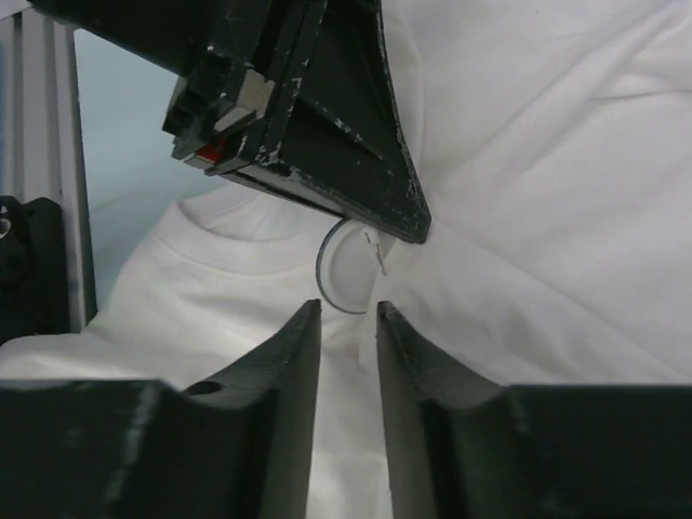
Query: Depth reading at the spot at pixel (308, 279)?
Result: I'd say 22.1 cm.
Query: How far do you reckon the spot at pixel (163, 482) is from the spot at pixel (169, 213)?
Result: Somewhere around 23.4 cm.
Query: Can you see whether the spot at pixel (163, 482) or the spot at pixel (175, 360) is farther from the camera?
Result: the spot at pixel (175, 360)
Query: Let me know how far beyond the spot at pixel (320, 37) the spot at pixel (241, 318) sits along the viewing direction.
Result: About 8.6 cm.
